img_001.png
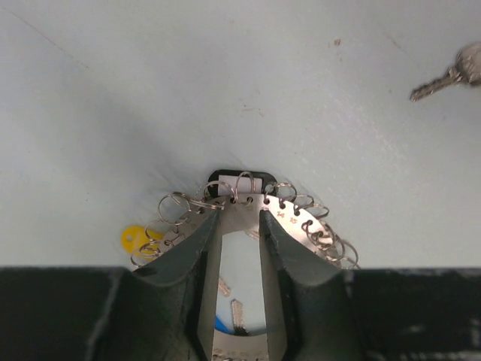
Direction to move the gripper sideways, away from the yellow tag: right.
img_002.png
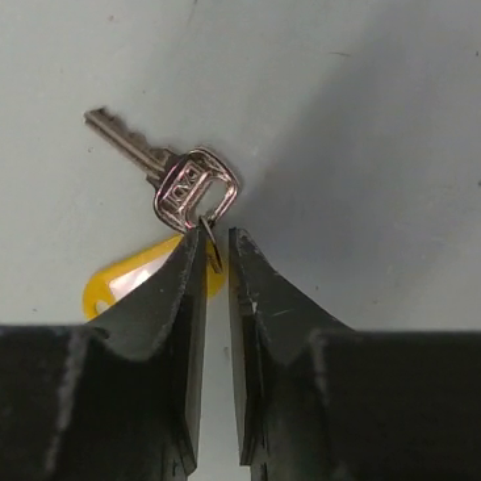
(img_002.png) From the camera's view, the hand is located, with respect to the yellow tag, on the right.
